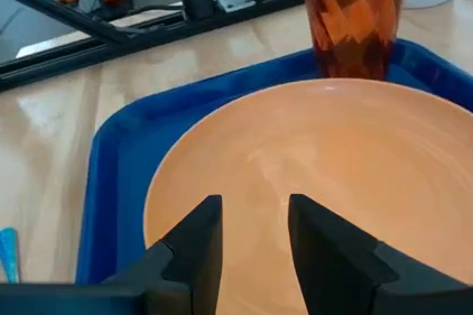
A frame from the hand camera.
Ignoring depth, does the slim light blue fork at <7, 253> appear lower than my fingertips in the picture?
Yes
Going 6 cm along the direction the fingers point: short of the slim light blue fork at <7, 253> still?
Yes
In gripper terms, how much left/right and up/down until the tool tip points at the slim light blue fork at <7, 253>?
Left: 18.9 cm / down: 13.6 cm
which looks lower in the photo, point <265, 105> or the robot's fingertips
The robot's fingertips
